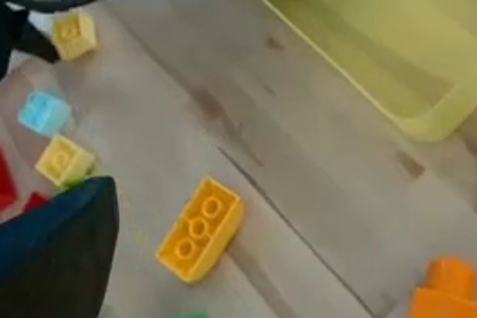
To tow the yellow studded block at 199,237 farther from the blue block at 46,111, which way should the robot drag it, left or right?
right
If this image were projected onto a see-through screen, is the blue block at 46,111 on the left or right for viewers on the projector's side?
left
